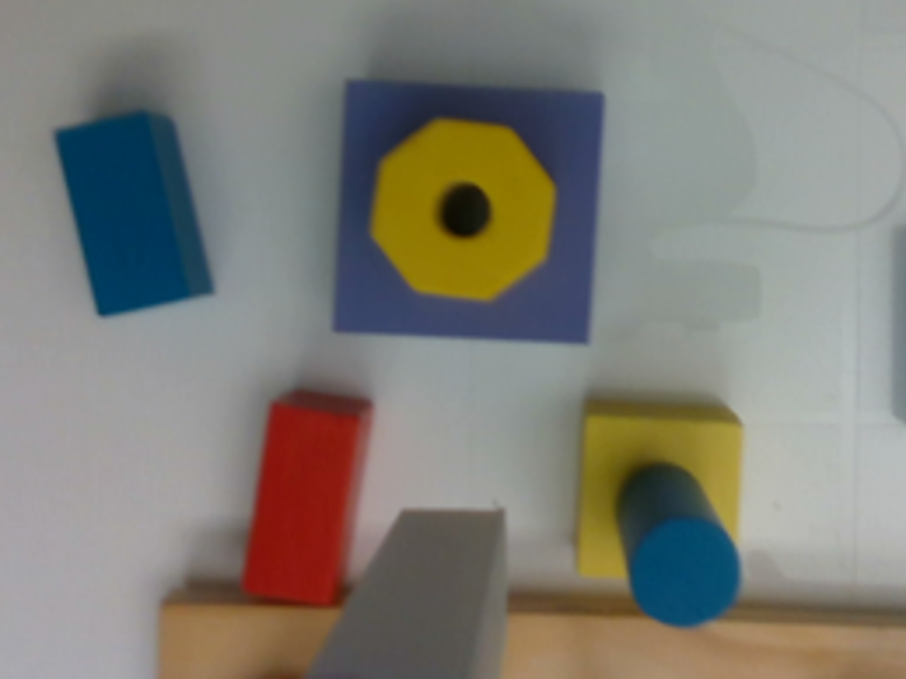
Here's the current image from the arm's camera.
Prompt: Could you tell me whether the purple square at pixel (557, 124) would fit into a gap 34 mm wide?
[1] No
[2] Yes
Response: 1

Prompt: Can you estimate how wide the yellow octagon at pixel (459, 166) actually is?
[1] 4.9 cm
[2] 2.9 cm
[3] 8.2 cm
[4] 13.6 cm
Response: 1

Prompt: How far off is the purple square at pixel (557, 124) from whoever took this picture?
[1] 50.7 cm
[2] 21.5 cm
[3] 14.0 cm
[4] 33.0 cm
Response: 4

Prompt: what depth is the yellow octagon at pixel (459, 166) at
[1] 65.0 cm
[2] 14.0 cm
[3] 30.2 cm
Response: 3

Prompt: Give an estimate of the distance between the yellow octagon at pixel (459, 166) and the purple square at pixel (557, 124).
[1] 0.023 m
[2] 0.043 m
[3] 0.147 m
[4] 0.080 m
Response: 2

